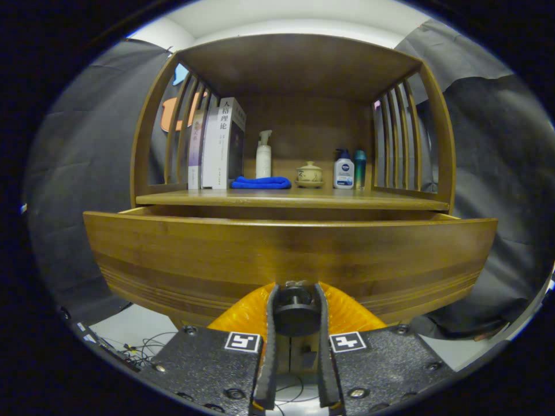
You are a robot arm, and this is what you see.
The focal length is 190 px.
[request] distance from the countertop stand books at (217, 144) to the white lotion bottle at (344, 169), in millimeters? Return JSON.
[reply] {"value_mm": 366}
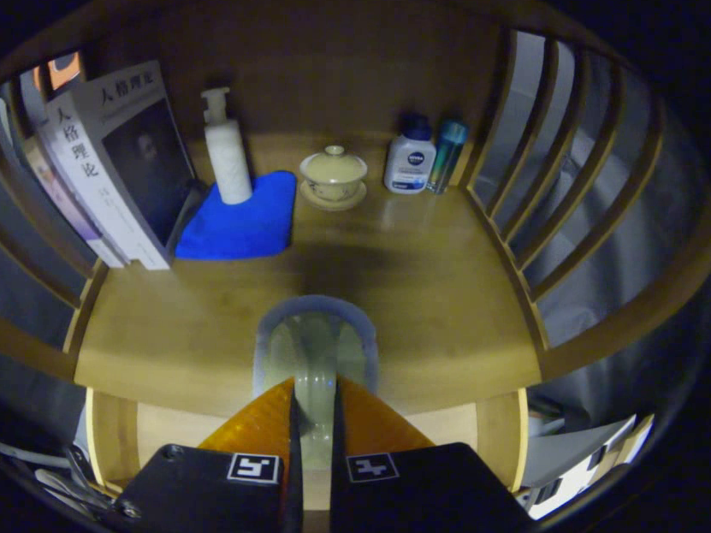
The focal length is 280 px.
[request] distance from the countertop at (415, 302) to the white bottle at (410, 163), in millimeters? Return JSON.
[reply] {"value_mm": 208}
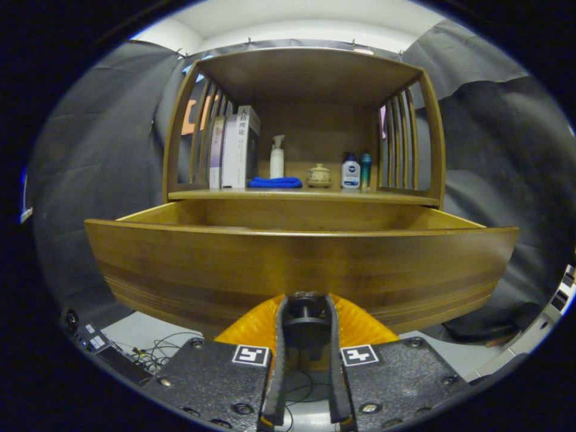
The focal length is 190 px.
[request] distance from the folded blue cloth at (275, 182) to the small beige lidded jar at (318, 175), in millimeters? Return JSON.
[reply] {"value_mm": 144}
